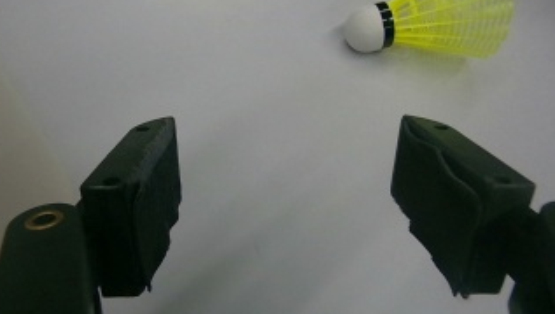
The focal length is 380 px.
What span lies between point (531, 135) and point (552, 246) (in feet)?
0.650

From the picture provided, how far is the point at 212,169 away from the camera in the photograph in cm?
18.5

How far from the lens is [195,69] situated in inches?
8.24

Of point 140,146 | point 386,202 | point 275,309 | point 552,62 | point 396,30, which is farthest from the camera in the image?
point 552,62

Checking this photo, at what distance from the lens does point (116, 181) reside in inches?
2.93

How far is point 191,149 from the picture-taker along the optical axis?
0.613 ft

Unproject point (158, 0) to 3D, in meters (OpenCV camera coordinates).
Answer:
(-0.072, -0.094, 0.226)

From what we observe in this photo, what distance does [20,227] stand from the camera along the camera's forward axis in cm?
6.9

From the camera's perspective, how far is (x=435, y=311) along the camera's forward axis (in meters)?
0.174

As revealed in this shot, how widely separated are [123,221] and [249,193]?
111mm

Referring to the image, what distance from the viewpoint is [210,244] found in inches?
6.62

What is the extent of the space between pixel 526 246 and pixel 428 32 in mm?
172

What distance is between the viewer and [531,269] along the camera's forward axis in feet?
0.233

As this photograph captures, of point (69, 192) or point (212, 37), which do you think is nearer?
point (69, 192)

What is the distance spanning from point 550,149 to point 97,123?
0.255 meters

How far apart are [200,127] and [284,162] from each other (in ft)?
0.153

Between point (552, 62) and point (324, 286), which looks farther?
point (552, 62)

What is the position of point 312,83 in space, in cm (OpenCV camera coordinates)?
(2.0, -4.2, 22.0)

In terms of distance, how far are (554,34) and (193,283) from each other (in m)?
0.301

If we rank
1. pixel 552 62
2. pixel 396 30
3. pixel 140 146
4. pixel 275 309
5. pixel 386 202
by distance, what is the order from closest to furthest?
1. pixel 140 146
2. pixel 275 309
3. pixel 386 202
4. pixel 396 30
5. pixel 552 62

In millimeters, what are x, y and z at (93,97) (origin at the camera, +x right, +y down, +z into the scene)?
(-94, -30, 189)

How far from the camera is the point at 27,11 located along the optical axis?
0.673 feet

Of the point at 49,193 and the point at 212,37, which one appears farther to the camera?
the point at 212,37
